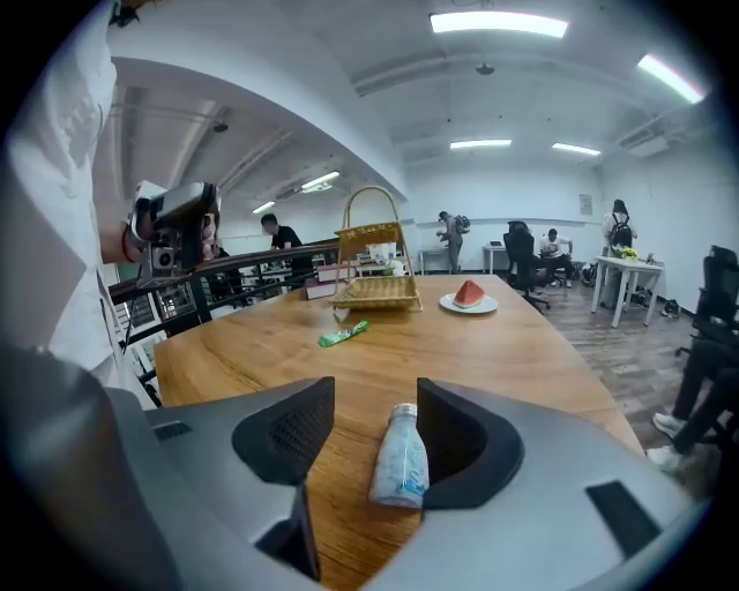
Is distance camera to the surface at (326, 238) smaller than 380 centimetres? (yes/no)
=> No.
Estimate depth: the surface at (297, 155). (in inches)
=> About 132.5 inches.
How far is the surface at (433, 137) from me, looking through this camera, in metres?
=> About 3.045 metres.
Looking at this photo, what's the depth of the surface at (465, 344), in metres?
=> About 0.277 metres.
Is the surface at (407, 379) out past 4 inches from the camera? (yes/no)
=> Yes.
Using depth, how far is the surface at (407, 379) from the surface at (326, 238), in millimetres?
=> About 6193 millimetres.
